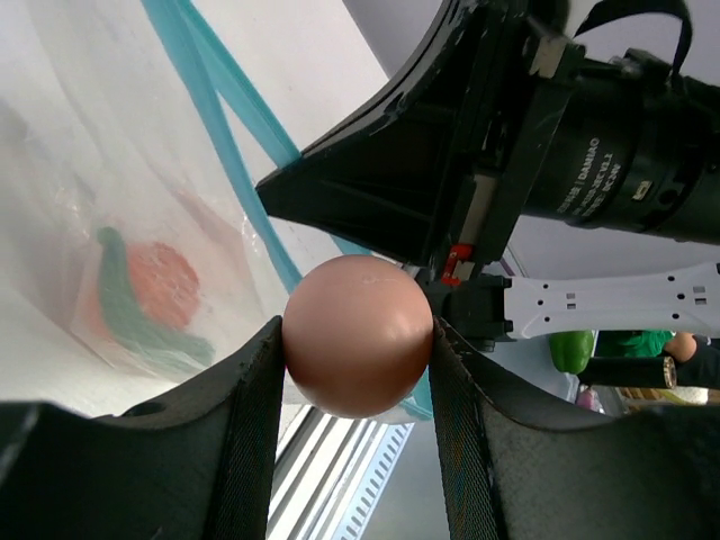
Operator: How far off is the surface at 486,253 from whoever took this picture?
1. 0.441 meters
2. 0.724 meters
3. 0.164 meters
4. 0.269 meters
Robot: 3.
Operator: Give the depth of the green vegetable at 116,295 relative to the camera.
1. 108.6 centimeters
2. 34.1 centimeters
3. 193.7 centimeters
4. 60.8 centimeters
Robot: 2.
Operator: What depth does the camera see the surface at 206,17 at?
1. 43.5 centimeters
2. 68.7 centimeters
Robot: 1.
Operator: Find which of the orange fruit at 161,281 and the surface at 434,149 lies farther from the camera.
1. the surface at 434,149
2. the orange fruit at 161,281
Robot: 2.
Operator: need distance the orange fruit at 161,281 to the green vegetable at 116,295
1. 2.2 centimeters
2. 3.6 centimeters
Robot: 2.
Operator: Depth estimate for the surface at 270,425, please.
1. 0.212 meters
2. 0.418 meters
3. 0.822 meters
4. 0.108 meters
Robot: 4.
